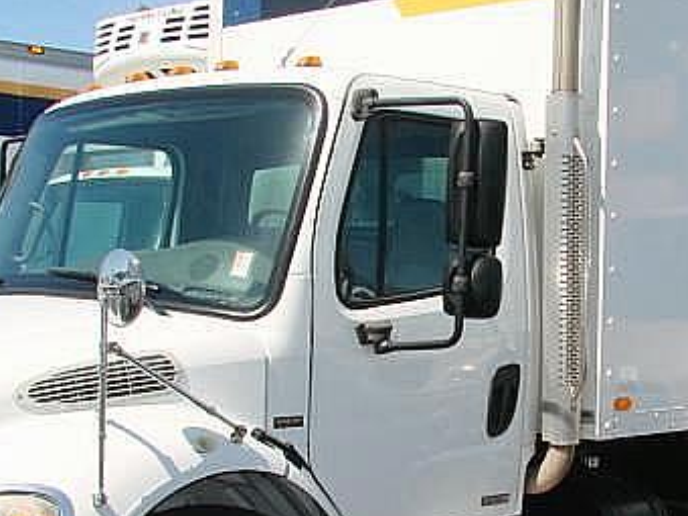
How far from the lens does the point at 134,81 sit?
5.31m

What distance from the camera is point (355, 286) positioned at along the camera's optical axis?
4.55 m

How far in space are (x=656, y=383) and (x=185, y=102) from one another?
2.13 m

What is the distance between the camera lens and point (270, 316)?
172 inches

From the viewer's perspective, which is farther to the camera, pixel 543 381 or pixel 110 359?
pixel 543 381

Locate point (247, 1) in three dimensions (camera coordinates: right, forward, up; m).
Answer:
(-0.44, 6.37, 1.18)

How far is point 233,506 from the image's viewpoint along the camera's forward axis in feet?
13.8

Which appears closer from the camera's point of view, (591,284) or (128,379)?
(128,379)

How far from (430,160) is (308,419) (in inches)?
41.7

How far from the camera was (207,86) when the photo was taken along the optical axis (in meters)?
4.92

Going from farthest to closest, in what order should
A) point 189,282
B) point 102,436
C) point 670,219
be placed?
point 670,219
point 189,282
point 102,436

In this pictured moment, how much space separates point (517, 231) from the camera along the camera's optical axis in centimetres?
503

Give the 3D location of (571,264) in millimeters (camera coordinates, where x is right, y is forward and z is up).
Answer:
(853, 5031, -22)

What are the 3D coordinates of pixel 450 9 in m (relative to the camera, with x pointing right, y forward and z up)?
(0.43, 5.49, 1.00)

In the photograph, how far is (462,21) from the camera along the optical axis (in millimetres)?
5422

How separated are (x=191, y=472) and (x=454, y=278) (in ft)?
3.63

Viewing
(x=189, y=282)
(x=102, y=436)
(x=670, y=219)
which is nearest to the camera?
(x=102, y=436)

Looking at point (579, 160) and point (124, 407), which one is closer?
point (124, 407)

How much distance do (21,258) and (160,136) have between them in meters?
0.69

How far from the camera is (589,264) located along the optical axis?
5046 mm

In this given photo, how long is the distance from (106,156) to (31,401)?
139 cm

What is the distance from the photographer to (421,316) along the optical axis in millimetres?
4692

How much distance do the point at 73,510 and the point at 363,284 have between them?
134 cm
